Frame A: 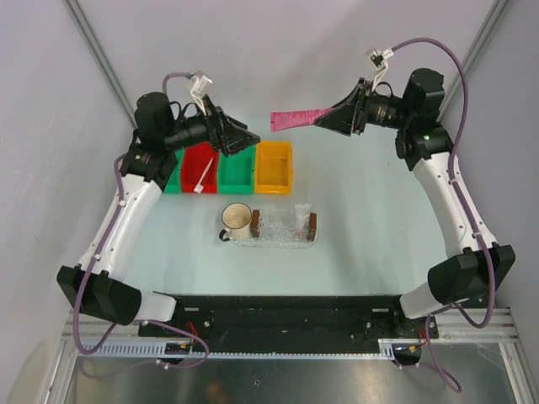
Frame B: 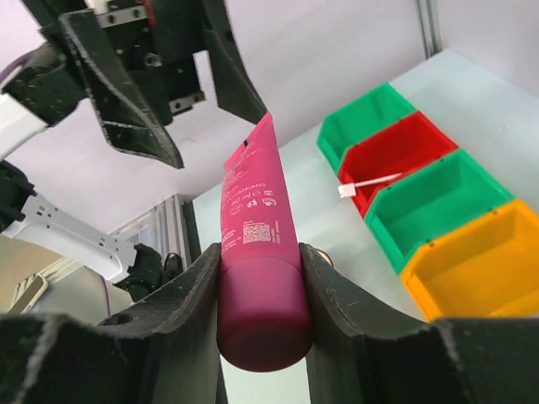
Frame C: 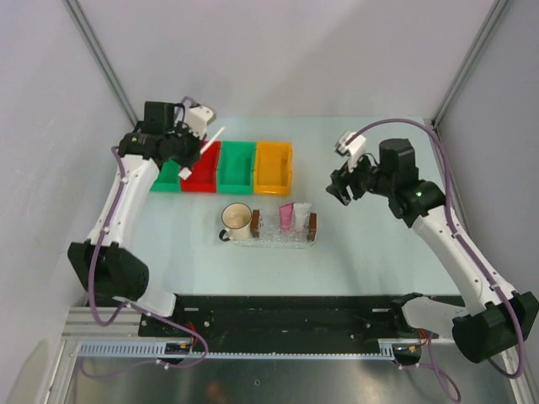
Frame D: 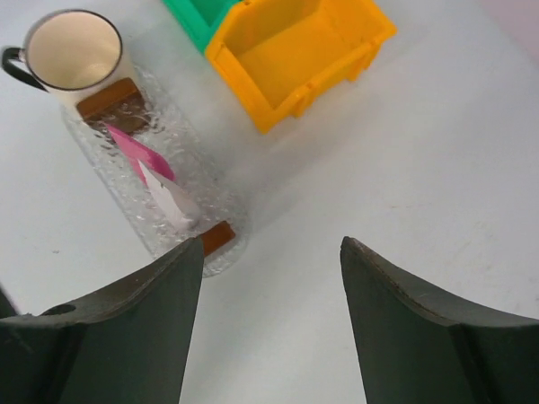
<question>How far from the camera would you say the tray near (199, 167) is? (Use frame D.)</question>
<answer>0.407 m</answer>
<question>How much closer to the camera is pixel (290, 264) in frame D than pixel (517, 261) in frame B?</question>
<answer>0.098 m</answer>
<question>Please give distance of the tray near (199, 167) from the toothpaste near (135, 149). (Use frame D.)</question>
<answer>0.159 m</answer>
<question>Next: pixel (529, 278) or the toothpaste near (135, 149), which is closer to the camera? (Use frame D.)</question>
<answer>the toothpaste near (135, 149)</answer>
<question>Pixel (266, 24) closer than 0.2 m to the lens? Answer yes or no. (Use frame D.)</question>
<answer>no</answer>
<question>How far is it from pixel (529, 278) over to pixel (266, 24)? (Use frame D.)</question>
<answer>0.435 m</answer>
